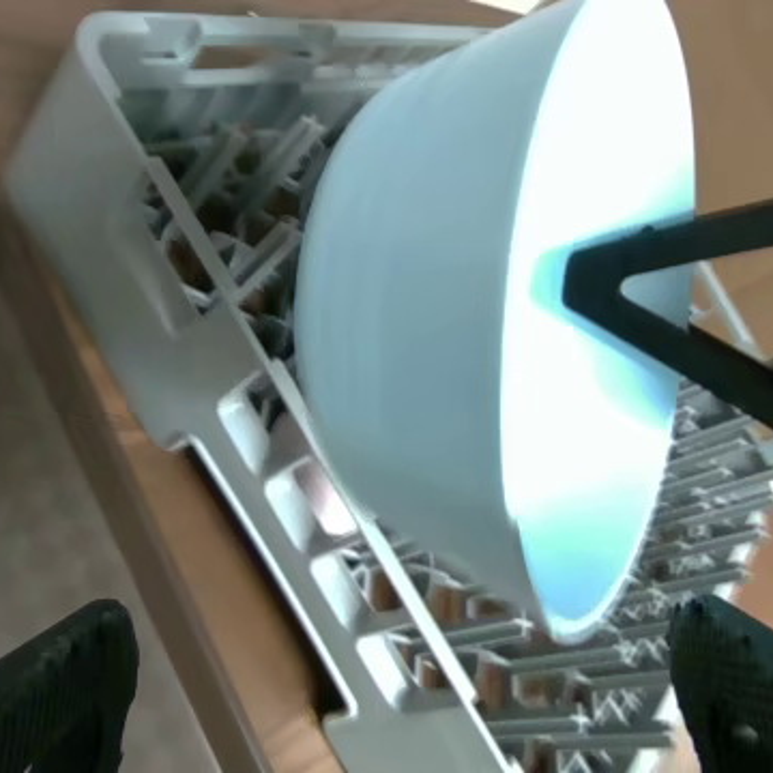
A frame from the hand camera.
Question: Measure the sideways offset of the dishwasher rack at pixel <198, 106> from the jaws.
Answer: Left: 11.3 cm

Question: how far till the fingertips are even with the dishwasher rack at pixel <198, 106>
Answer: About 33.5 cm

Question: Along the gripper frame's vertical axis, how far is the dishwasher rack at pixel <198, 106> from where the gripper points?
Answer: Up: 4.3 cm

